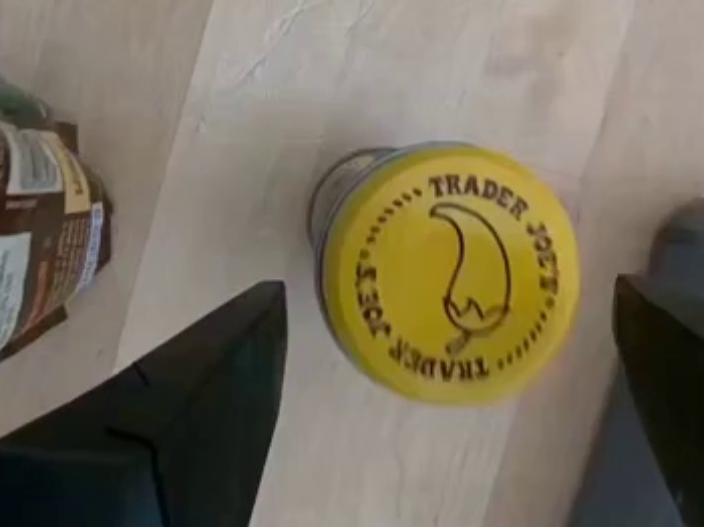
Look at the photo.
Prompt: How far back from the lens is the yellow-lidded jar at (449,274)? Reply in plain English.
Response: The camera is 118 millimetres from the yellow-lidded jar at (449,274).

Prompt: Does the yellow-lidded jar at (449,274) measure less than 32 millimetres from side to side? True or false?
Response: false

